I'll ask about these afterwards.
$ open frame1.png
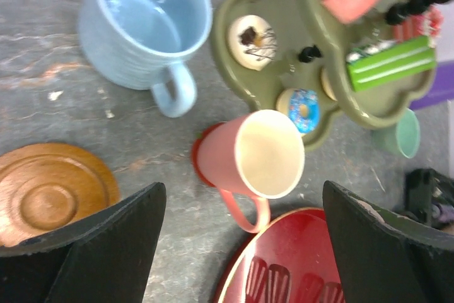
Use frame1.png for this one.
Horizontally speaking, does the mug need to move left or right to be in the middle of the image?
Right

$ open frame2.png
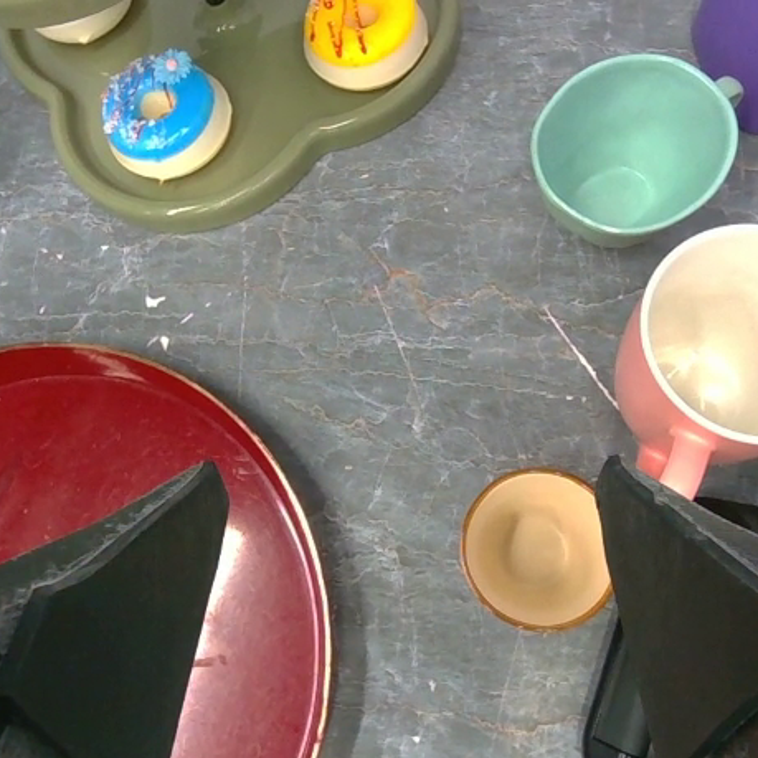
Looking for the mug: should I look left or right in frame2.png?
Right

